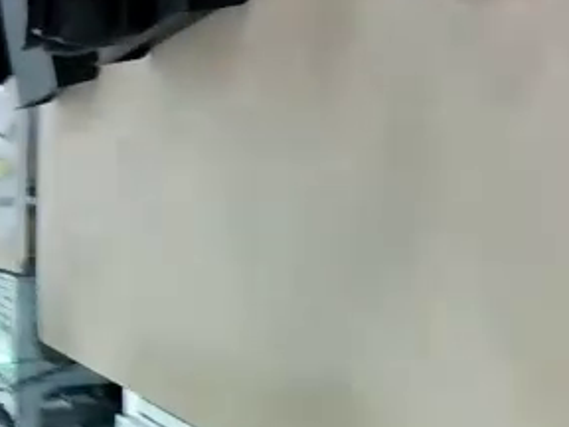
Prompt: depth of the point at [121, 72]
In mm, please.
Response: From the viewpoint of this photo, the point at [121, 72] is 877 millimeters away.

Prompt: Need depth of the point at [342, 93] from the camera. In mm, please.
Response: The camera is separated from the point at [342, 93] by 504 millimeters.

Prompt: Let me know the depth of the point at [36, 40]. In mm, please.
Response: Along the camera's viewing axis, the point at [36, 40] is 638 millimeters out.

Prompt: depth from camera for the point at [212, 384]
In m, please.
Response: Relative to the camera, the point at [212, 384] sits at a depth of 0.649 meters.

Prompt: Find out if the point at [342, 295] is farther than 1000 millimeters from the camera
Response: No

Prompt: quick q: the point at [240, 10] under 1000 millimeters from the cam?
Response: Yes

